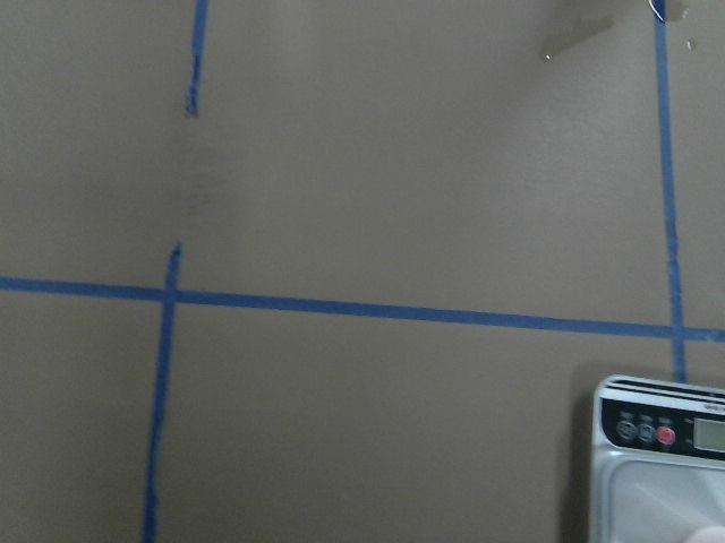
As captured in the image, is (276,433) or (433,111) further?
(433,111)

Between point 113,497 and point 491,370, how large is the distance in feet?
0.956

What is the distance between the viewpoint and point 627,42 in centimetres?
44.5

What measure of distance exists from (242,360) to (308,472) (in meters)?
0.096

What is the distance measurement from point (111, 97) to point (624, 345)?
452 millimetres

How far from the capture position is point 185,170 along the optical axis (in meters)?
0.417

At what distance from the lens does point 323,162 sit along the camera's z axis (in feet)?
1.388

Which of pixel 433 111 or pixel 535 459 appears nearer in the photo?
pixel 535 459

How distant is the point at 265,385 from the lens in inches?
15.55

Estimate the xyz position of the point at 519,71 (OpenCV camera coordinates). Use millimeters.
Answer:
(130, -169, 438)

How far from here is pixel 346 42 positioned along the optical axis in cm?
43.8

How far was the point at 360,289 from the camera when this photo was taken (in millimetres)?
409

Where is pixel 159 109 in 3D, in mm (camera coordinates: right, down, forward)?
(-164, -133, 424)

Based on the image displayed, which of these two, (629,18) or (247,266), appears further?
(629,18)

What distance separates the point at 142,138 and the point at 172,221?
0.239 feet

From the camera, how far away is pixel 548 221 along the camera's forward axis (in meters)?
0.422

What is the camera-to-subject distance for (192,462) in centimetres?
38.5

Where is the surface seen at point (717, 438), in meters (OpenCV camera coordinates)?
(0.261, 0.121, 0.386)

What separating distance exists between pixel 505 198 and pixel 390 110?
0.388 ft

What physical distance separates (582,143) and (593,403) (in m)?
0.208

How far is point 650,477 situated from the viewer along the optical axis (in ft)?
1.235
